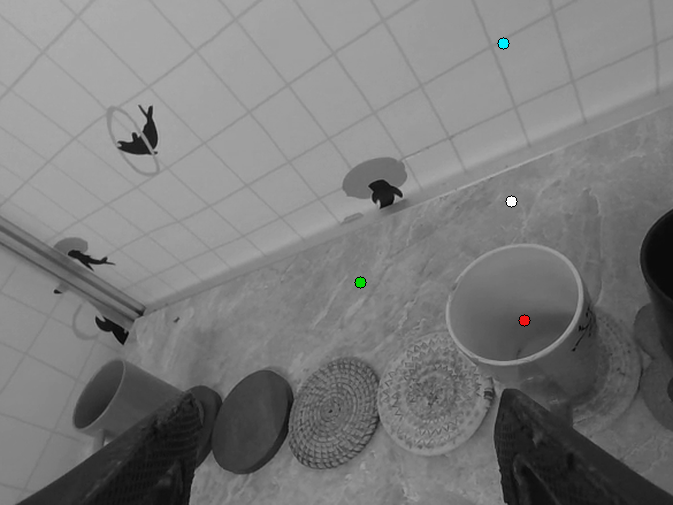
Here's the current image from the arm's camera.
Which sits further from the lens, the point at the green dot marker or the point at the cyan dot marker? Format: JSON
{"answer": "point at the green dot marker"}
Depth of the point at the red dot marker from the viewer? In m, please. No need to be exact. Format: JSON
{"answer_m": 0.33}
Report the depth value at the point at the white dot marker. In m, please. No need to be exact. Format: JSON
{"answer_m": 0.46}
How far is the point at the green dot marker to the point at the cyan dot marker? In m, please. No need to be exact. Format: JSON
{"answer_m": 0.29}
